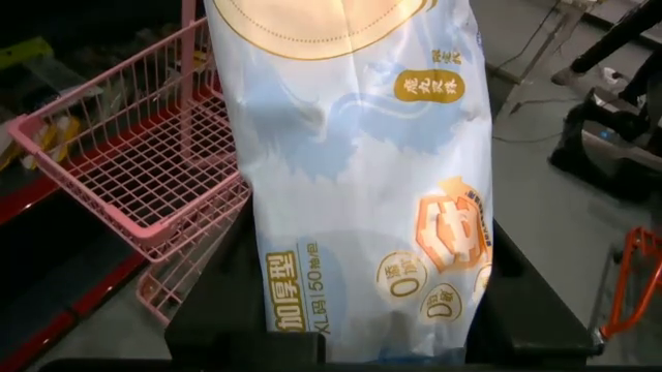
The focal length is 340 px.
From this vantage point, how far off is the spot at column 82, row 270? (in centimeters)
The depth is 100.1cm.
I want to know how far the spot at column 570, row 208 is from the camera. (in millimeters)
Roughly 1599mm from the viewpoint.
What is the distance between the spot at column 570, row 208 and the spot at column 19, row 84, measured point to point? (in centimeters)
Roughly 202.9cm in a straight line.
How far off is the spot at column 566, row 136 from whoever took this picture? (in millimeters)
The depth is 1771mm.
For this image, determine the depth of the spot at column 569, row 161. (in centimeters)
Around 169.7cm.
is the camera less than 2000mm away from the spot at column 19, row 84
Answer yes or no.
yes
